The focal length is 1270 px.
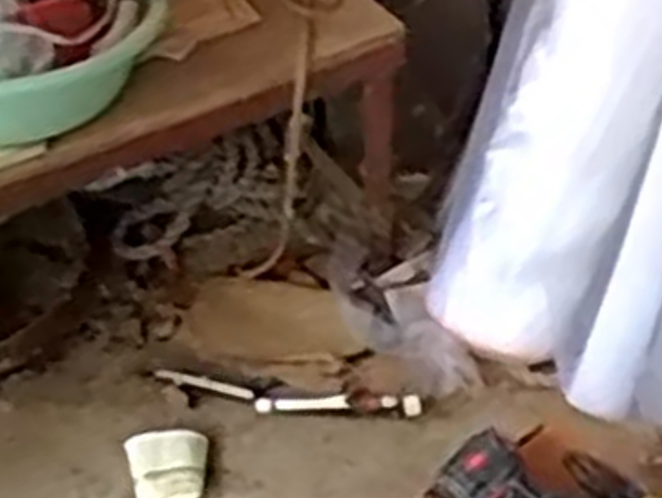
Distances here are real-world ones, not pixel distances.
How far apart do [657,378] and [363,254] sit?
0.431 m

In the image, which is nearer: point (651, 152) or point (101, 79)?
point (101, 79)

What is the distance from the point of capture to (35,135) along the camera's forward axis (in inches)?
52.41

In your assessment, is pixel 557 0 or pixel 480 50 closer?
pixel 557 0

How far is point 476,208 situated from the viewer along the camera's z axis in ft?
5.059

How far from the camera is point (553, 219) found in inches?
57.68

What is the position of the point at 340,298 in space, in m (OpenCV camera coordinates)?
(0.012, 0.065, 1.676)

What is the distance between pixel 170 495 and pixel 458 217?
49.0cm

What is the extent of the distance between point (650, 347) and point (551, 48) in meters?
0.370

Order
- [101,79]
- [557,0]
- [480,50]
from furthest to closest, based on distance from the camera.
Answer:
[480,50]
[557,0]
[101,79]

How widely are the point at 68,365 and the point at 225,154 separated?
376mm

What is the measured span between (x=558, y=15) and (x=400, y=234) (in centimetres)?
38.9

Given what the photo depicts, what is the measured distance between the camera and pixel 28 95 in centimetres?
126.1

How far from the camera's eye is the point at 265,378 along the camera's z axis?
1586 millimetres

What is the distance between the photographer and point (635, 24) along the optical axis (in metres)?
1.405

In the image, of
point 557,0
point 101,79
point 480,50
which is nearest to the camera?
point 101,79

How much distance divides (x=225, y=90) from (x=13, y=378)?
478 millimetres

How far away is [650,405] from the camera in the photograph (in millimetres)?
1491

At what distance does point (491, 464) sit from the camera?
1.202m

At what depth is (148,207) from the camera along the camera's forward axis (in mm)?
1778

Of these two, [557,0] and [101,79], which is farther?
[557,0]

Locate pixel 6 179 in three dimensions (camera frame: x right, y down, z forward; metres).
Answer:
(-0.343, -0.074, 1.357)

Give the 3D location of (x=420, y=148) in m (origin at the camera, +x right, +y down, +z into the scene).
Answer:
(0.133, -0.149, 1.882)
